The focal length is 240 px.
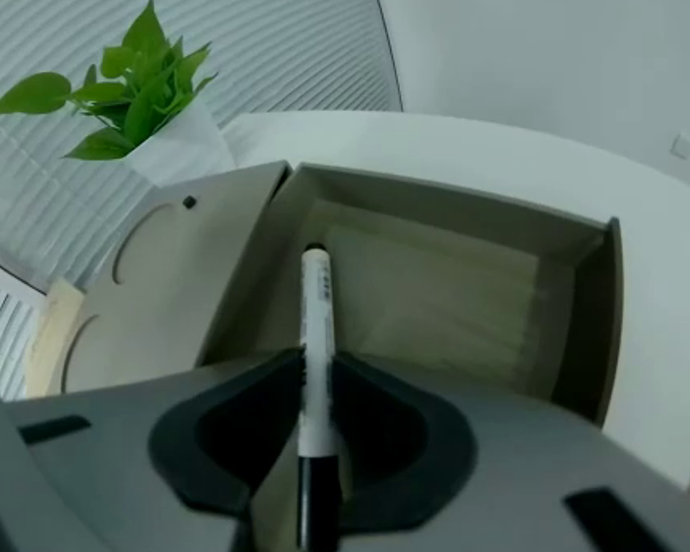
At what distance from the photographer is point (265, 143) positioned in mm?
264

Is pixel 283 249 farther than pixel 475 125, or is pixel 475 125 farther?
pixel 475 125

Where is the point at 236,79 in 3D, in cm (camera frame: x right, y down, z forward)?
(-20.1, -36.1, 33.4)

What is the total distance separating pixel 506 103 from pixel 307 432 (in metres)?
0.973

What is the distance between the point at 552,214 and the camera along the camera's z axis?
84mm

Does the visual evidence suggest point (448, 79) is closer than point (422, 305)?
No

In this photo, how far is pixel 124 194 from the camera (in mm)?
291

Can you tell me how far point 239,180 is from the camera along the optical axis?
150mm

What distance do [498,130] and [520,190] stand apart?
0.075 meters

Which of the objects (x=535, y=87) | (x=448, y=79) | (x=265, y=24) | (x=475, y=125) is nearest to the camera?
(x=475, y=125)

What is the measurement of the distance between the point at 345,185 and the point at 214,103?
38.7cm

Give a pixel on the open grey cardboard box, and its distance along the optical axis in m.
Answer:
(462, 294), 0.119 m

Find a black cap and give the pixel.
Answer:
(320, 506)

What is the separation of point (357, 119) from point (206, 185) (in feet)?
0.582

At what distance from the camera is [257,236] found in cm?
13.1

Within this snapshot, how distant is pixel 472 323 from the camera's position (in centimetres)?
11.2

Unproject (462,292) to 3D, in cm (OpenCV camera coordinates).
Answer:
(6.0, 1.0, 11.9)

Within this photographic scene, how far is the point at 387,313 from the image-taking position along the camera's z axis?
12.8cm

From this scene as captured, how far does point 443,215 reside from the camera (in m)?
0.126
